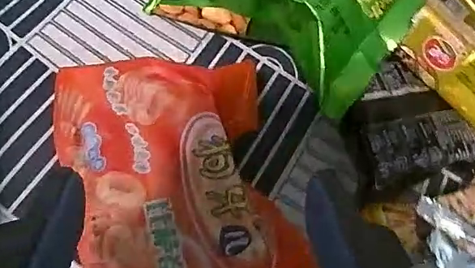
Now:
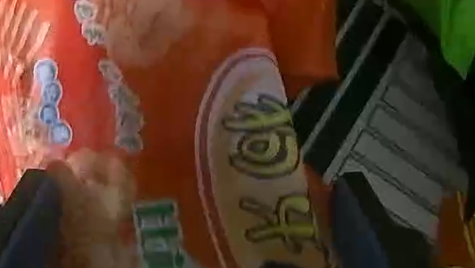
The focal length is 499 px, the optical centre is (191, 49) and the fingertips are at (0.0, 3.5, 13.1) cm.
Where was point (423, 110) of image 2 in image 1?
[334, 150]
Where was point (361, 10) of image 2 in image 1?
[292, 90]
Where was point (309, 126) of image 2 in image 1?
[243, 152]
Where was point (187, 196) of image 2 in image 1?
[176, 195]
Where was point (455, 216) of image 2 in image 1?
[351, 212]
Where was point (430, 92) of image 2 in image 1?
[338, 139]
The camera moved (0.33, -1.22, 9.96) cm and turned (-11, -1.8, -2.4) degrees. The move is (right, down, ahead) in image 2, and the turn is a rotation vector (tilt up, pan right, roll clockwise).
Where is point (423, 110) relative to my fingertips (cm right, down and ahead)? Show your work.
In image 1: (334, 150)
Lens distortion: too large to triangulate
Estimated depth: about 15.6 cm
Right of the camera: about 7.9 cm
Down from the camera: about 2.1 cm
Offset = (right, down, depth) - fingertips = (7.9, 2.1, 15.6) - (0.0, 3.5, 13.1) = (7.9, -1.4, 2.5) cm
Between the fingers? no
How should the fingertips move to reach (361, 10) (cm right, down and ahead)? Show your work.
In image 1: (292, 90)
Lens distortion: too large to triangulate
Estimated depth: about 16.5 cm
Right of the camera: about 5.9 cm
Down from the camera: about -1.3 cm
Offset = (right, down, depth) - fingertips = (5.9, -1.3, 16.5) - (0.0, 3.5, 13.1) = (5.9, -4.8, 3.4) cm
Between the fingers? no
